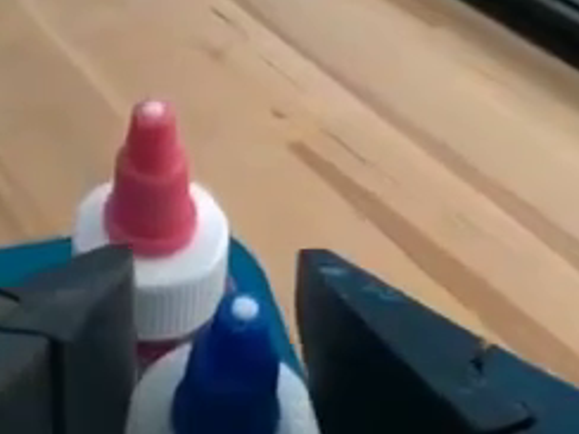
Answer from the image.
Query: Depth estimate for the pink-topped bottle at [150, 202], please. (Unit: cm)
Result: 10.6 cm
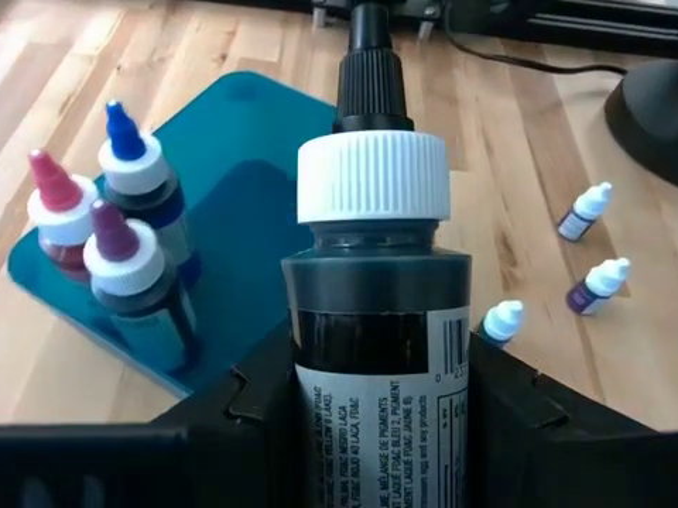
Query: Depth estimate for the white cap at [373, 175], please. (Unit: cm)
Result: 7.1 cm
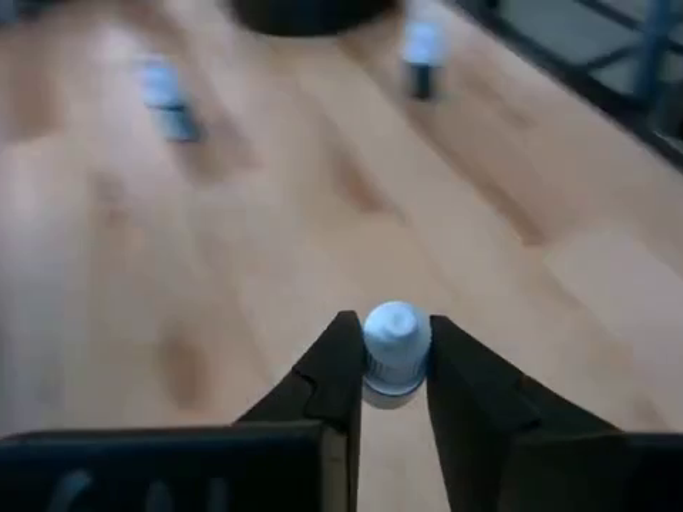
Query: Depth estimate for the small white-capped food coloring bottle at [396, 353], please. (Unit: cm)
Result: 9.0 cm
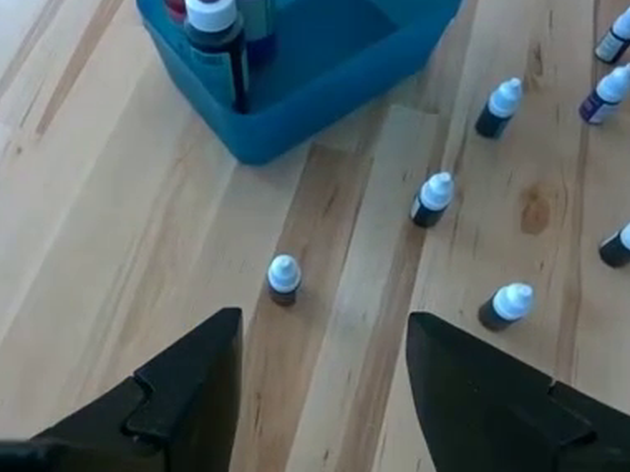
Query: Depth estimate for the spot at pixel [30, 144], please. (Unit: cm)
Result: 35.4 cm
